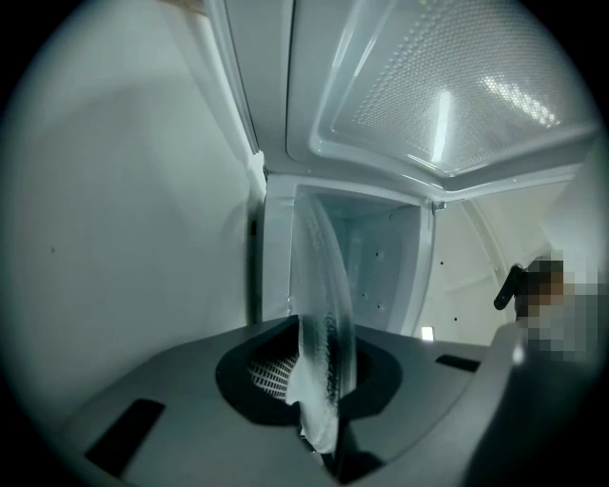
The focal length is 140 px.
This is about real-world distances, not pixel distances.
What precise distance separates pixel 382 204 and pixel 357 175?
0.110 metres

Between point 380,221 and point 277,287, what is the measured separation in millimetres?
241

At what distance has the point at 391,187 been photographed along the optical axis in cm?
14.3

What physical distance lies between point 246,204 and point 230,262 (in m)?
0.060

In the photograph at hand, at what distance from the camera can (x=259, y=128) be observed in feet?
0.223

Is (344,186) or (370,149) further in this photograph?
(344,186)

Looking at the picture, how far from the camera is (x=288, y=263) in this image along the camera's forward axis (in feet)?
0.457

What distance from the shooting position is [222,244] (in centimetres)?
9.2

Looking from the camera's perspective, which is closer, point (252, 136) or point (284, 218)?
point (252, 136)

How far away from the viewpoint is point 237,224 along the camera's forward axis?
0.381ft

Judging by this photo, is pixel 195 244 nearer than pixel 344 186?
Yes

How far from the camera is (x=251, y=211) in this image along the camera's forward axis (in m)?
0.150

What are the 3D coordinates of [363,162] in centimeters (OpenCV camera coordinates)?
(4.6, -6.4, 10.0)

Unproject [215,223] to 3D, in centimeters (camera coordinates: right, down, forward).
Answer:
(-5.7, -1.3, 8.2)

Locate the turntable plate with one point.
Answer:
(324, 305)

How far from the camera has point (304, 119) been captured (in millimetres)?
62

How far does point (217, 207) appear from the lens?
82 mm

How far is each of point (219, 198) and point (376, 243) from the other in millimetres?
303
